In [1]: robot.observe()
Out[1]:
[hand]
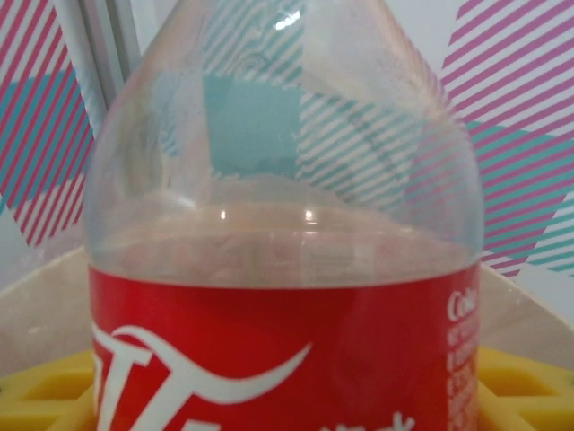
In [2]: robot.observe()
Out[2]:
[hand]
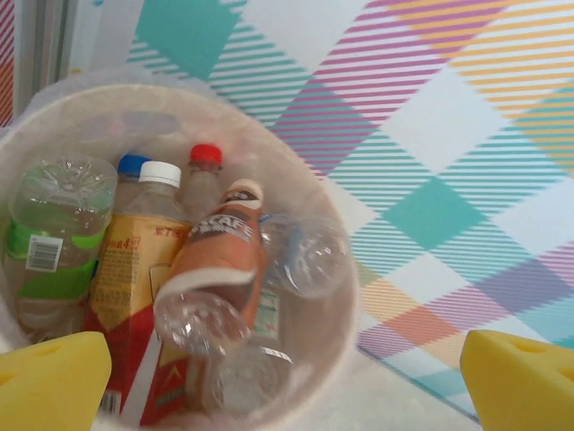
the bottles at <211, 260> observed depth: 20.3 cm
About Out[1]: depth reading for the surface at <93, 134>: 31.3 cm
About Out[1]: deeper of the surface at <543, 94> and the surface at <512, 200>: the surface at <512, 200>
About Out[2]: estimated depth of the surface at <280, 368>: 24.4 cm
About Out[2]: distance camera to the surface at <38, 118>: 21.4 cm
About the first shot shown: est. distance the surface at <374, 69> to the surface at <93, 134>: 24.6 cm
